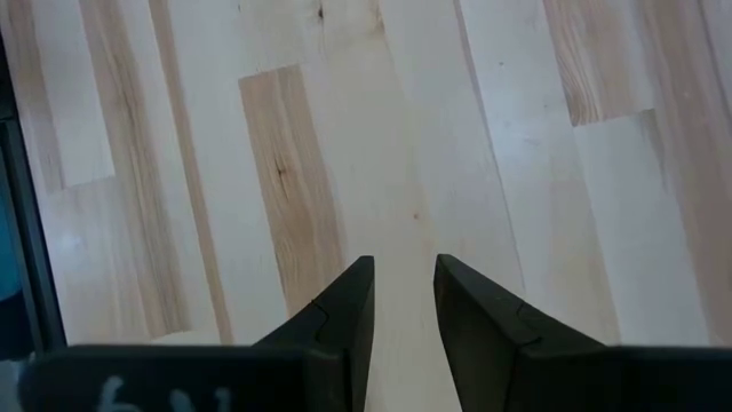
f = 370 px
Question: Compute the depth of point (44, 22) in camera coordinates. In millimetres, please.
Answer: 229

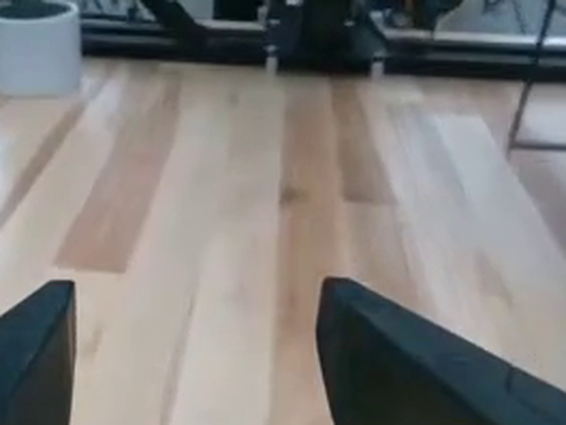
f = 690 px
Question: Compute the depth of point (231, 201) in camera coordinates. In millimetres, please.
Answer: 477

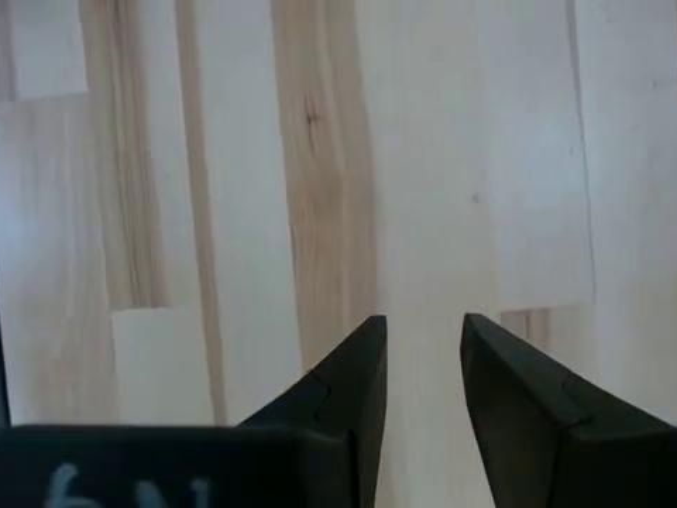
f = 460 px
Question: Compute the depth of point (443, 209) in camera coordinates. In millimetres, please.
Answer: 202

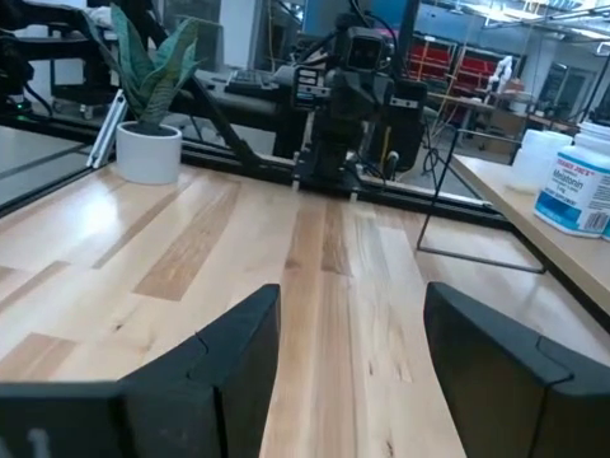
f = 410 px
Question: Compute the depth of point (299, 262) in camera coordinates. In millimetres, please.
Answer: 492

